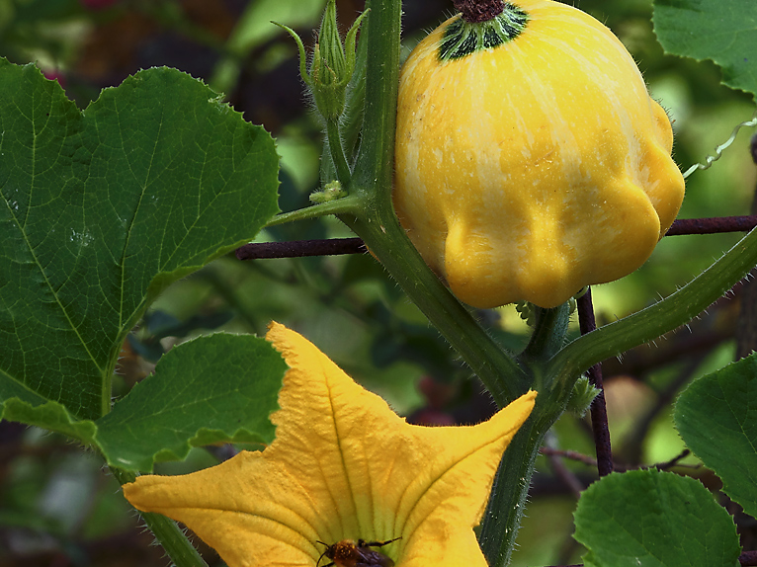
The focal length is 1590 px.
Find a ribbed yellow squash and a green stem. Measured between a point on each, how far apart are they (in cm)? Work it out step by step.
Ribbed yellow squash: at (531, 155), depth ≈ 49.6 cm
Green stem: at (718, 269), depth ≈ 53.1 cm
Gap across the image ≈ 7.3 cm
Depth gap = 53.1 - 49.6 = 3.5 cm
Total distance = √(gap across the image² + depth gap²) = √(7.3² + 3.5²) = 8.1 cm
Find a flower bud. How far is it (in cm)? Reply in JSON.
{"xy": [329, 62], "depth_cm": 51.0}
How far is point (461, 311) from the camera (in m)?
0.538
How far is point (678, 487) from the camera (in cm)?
50.3
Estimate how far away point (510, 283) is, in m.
0.511
